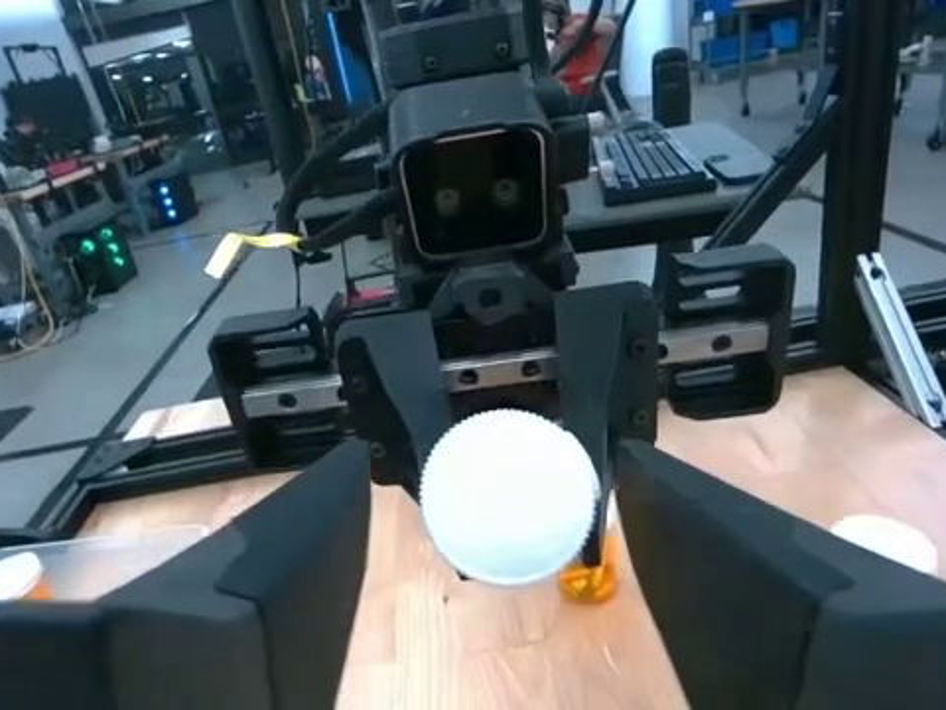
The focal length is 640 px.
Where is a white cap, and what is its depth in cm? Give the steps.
Position in the image: (509, 480)
Edges: (420, 497), (598, 497)
Span in the image = 598 - 420 = 178 px
Physical span ~ 2.7 cm
Distance = focal length * physical span / span in the image = 640 * 2.7 / 178 = 9.7 cm
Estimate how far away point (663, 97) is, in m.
2.154
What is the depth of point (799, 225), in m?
3.050
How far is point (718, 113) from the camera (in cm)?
447.3
